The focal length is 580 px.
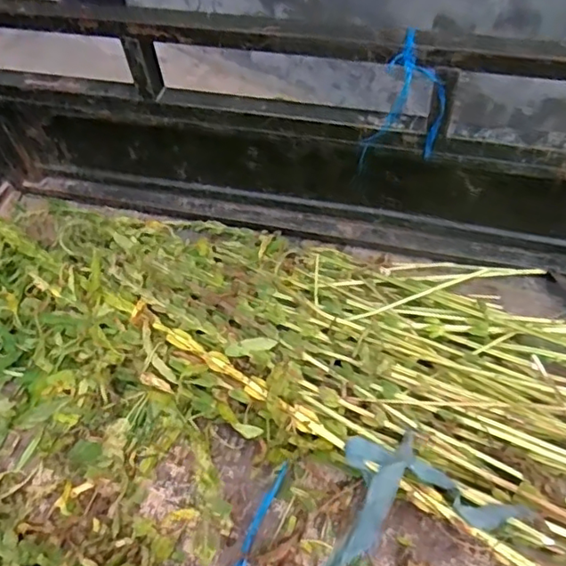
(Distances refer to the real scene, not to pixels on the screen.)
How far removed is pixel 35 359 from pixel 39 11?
52.9 centimetres

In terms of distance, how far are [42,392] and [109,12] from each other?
582 mm

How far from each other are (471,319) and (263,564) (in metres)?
0.450

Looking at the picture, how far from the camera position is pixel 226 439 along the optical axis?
34.40 inches

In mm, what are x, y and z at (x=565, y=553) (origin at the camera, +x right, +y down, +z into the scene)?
(360, 345, 738)

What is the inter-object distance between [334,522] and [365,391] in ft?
0.604

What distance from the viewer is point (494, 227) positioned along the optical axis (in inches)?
37.41

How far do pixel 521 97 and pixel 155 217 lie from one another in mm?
1083

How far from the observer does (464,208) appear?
95.0cm

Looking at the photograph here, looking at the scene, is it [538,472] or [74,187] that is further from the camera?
[74,187]

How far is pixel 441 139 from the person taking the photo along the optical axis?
82.0cm

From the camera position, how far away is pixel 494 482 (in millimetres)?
749

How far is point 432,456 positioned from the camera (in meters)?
0.778

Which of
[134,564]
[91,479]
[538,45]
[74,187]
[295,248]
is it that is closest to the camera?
[538,45]

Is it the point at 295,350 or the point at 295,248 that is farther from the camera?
the point at 295,248

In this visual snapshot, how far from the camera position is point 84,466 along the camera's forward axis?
2.816ft

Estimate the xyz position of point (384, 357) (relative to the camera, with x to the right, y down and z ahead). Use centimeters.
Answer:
(14.7, 10.7, 83.3)

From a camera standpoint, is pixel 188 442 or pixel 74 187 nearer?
pixel 188 442

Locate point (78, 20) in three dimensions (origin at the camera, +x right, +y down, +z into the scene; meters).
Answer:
(-0.290, -0.372, 0.821)

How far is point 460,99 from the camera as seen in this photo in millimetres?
1647

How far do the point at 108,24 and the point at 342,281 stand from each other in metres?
0.523

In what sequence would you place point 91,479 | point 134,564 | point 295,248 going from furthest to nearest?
point 295,248 → point 91,479 → point 134,564

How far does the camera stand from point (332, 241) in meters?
1.069
